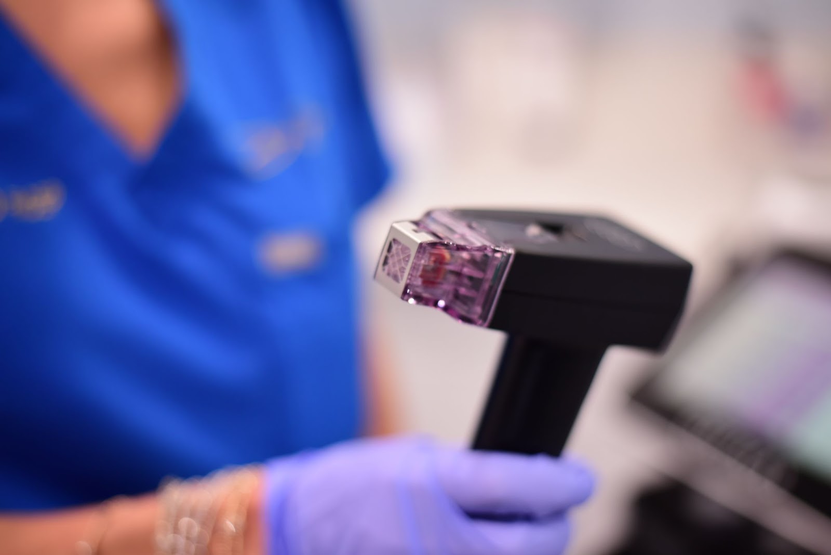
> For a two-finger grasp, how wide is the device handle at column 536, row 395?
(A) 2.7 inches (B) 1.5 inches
B
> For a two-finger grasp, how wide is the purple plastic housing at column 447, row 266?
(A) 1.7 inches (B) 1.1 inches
A
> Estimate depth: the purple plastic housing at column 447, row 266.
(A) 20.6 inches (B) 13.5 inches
B
